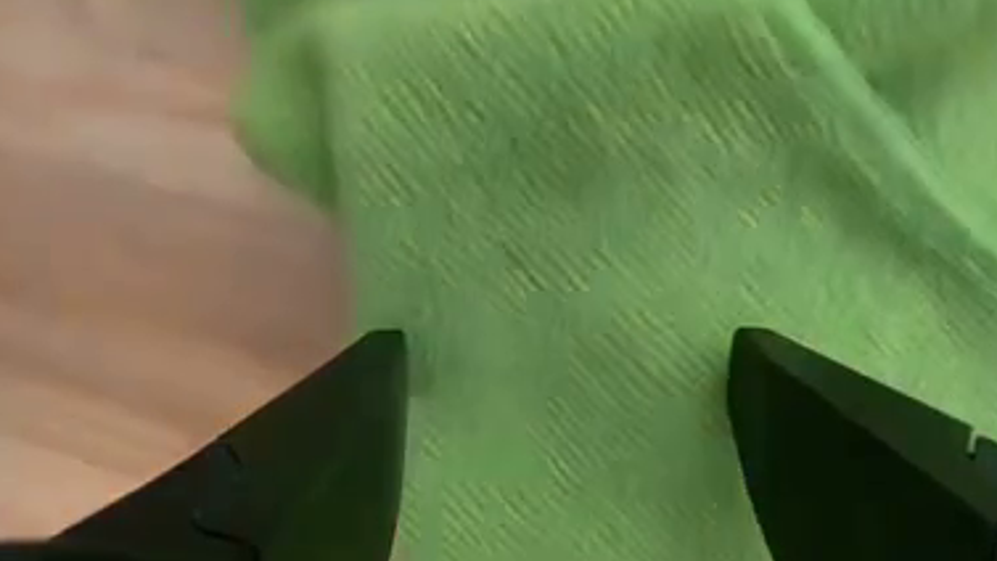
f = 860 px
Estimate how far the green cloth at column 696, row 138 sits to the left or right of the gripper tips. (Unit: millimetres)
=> 17 millimetres right.
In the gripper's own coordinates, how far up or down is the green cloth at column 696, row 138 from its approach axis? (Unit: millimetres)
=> 24 millimetres up.
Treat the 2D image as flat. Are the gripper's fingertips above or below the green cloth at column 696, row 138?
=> Below.
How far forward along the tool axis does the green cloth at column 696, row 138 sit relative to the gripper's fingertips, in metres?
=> Approximately 0.020 metres.
